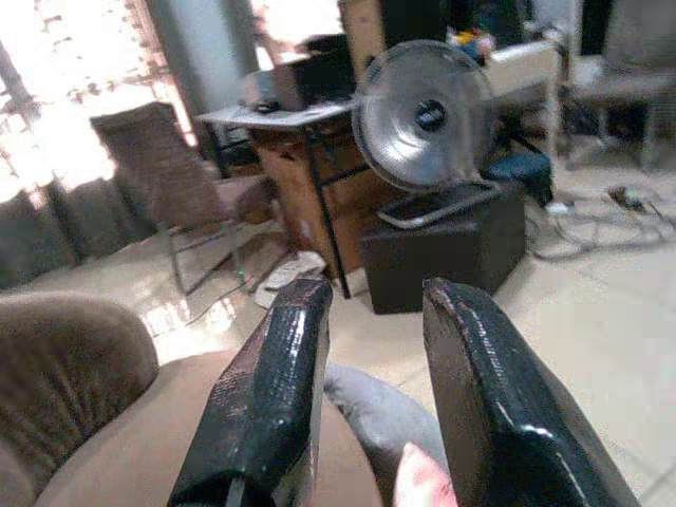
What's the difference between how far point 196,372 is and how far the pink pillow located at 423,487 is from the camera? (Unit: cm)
25.0

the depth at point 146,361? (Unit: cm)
84.9

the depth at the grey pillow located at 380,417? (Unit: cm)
70.5

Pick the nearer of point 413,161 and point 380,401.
point 380,401

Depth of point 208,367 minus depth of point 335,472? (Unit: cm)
22.5

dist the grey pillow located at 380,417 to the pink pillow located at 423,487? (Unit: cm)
16.2

